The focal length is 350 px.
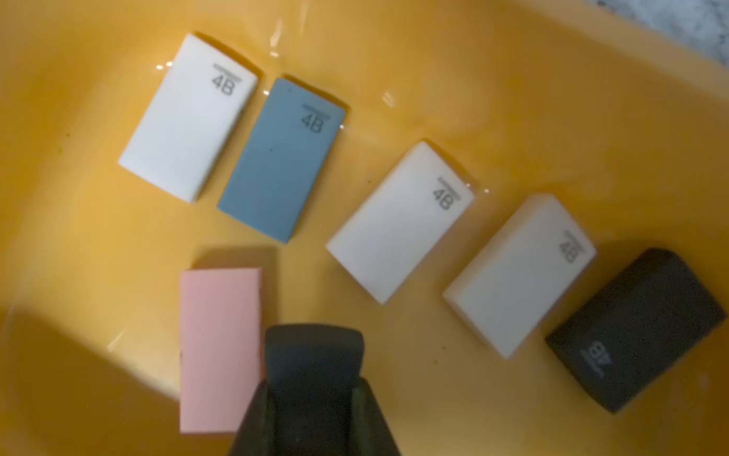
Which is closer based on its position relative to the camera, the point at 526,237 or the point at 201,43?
the point at 201,43

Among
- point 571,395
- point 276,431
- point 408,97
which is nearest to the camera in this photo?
point 276,431

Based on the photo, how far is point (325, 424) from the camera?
87mm

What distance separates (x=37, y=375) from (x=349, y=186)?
0.385ft

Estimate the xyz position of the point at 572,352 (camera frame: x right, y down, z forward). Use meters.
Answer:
(0.062, 0.035, 0.121)

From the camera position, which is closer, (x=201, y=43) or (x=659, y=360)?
(x=201, y=43)

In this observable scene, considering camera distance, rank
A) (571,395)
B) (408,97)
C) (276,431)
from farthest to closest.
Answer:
(571,395)
(408,97)
(276,431)

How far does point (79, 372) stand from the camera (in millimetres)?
106

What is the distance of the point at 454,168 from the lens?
12.2cm

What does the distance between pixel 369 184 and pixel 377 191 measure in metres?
0.011

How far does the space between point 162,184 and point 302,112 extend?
0.048m

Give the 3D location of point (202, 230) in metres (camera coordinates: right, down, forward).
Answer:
(-0.055, 0.001, 0.112)

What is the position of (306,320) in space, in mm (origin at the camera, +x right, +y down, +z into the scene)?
(-20, 28, 119)

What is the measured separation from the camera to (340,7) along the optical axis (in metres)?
0.084

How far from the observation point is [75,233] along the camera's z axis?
105mm

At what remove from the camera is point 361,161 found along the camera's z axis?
12.1cm

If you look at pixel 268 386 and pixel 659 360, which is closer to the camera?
pixel 268 386

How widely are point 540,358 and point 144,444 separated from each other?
0.134 m

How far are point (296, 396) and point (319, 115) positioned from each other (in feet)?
0.243

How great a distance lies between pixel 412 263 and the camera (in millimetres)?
113

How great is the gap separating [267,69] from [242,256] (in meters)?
0.059

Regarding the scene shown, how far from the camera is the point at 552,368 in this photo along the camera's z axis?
0.436 feet

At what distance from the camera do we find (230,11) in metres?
0.094
